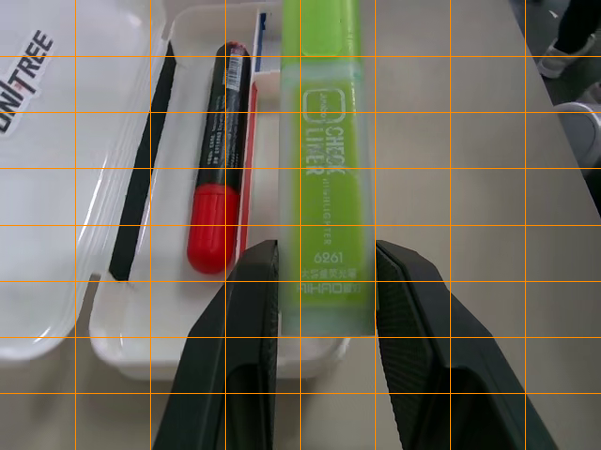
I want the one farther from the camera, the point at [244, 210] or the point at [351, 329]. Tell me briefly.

My answer is the point at [244, 210].

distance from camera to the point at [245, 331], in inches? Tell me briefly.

I'd estimate 2.6 inches.

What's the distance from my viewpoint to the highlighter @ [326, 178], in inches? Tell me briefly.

3.8 inches or so.

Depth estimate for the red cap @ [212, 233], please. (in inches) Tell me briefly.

I'd estimate 5.3 inches.

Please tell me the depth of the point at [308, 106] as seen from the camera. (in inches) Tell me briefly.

I'd estimate 4.1 inches.

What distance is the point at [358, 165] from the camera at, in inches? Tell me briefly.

It's 3.9 inches away.

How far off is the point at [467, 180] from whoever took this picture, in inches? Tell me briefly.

About 6.1 inches.

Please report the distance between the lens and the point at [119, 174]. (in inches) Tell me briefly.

The point at [119, 174] sits about 6.0 inches away.

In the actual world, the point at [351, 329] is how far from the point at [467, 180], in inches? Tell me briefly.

They're about 3.9 inches apart.

